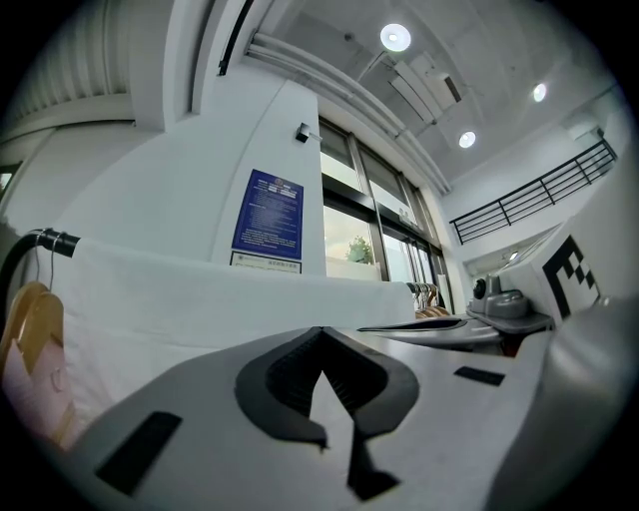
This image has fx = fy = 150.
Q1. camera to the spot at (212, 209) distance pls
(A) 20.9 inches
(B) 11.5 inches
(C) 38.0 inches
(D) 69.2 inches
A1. (A)

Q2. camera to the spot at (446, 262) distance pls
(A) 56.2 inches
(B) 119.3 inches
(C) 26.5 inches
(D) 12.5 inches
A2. (B)

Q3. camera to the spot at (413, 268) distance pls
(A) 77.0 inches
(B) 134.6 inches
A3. (A)

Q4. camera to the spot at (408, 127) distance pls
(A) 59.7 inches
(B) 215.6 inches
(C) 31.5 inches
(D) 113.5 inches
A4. (D)

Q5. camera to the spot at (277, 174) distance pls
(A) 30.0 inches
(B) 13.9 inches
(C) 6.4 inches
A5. (A)

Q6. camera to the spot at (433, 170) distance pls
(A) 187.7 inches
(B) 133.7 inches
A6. (B)

